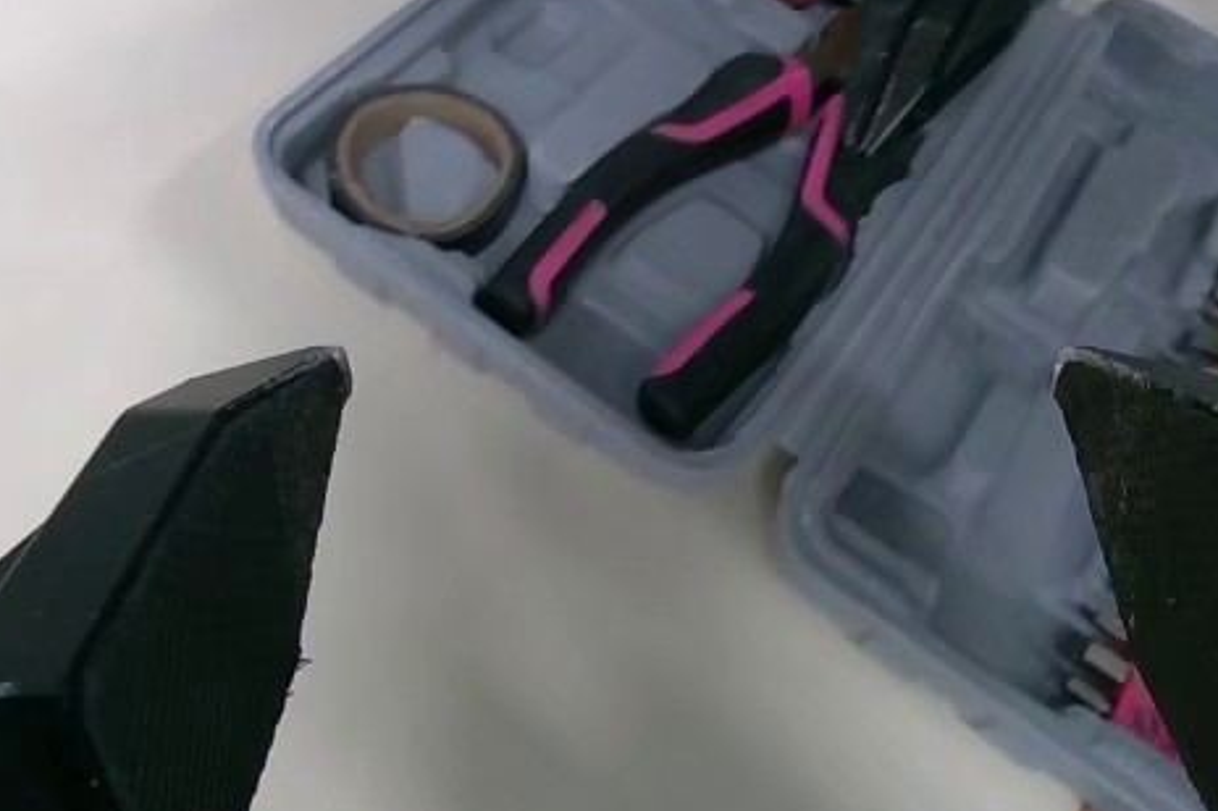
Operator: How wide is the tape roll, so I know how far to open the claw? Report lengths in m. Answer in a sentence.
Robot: The real-world width of the tape roll is close to 0.042 m.
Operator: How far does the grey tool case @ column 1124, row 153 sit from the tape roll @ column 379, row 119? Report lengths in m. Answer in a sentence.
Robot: Measured point to point, the tape roll @ column 379, row 119 and the grey tool case @ column 1124, row 153 are 0.182 m apart.
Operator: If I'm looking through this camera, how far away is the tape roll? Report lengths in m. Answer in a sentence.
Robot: In camera coordinates, the tape roll has a depth of 0.229 m.
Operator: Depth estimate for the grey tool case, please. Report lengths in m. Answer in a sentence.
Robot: The z-distance from the camera to the grey tool case is 0.255 m.
